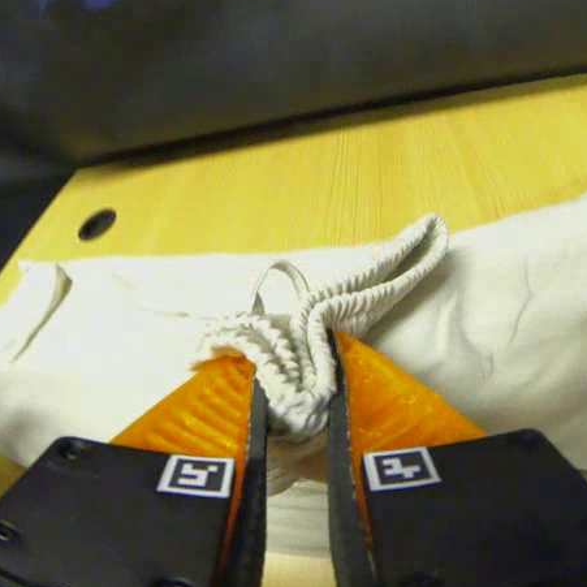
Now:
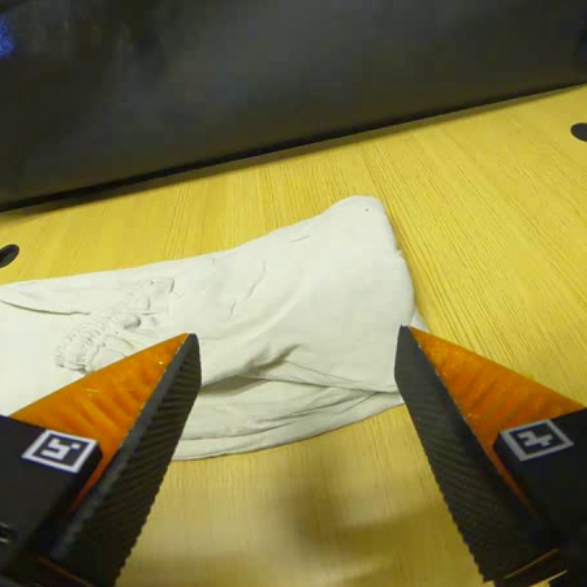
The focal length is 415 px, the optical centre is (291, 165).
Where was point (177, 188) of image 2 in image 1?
[336, 139]
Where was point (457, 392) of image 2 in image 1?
on the gripper
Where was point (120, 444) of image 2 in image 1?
on the gripper
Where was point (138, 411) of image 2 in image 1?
on the gripper
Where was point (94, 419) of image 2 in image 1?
on the gripper
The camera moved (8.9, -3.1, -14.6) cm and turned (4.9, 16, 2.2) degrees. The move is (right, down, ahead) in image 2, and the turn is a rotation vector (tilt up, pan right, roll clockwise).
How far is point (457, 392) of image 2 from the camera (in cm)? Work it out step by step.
Same point in image 1: it moves with the camera, so can't triangulate
Depth by eye ≈ 10.0 cm
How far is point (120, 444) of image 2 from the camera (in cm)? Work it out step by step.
Same point in image 1: it moves with the camera, so can't triangulate
Depth by eye ≈ 7.5 cm
